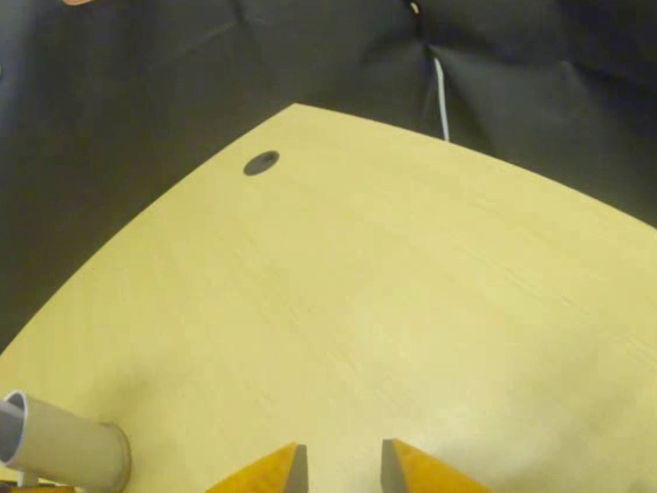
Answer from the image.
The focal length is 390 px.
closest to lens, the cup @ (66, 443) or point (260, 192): The cup @ (66, 443)
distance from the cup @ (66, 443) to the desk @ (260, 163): 478 millimetres
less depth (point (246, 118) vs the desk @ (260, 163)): The desk @ (260, 163)
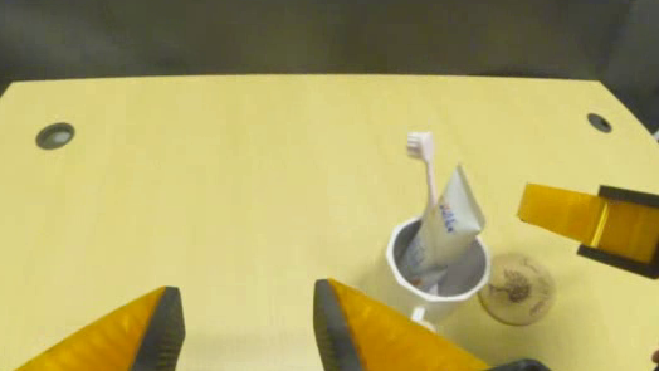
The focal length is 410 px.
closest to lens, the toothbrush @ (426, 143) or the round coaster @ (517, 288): The toothbrush
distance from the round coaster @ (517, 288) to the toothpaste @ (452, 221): 226 millimetres
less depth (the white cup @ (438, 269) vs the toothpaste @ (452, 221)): The toothpaste
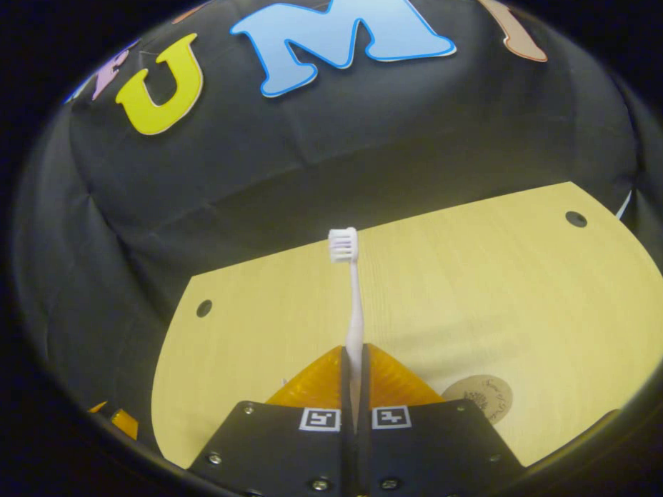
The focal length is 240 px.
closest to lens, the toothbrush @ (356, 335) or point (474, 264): The toothbrush @ (356, 335)
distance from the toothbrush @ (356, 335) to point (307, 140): 393 millimetres
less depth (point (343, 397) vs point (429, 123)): Point (343, 397)
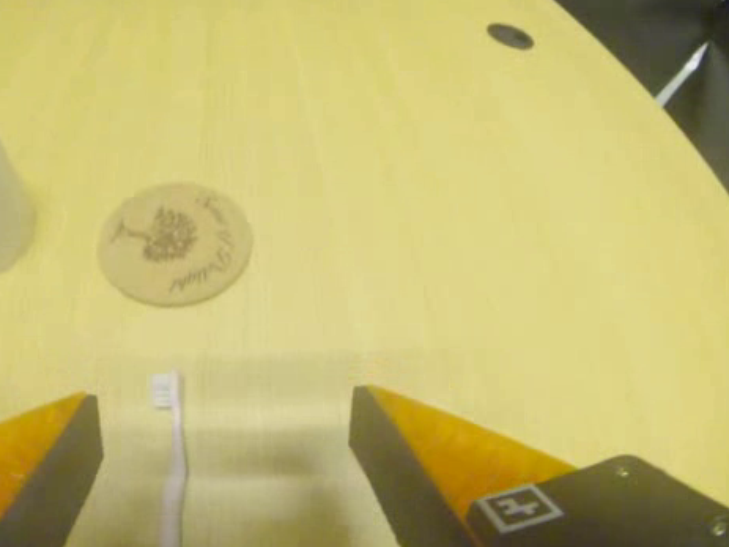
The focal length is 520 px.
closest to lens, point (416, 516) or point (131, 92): Point (416, 516)
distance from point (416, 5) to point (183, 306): 400 millimetres
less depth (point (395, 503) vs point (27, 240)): Point (395, 503)
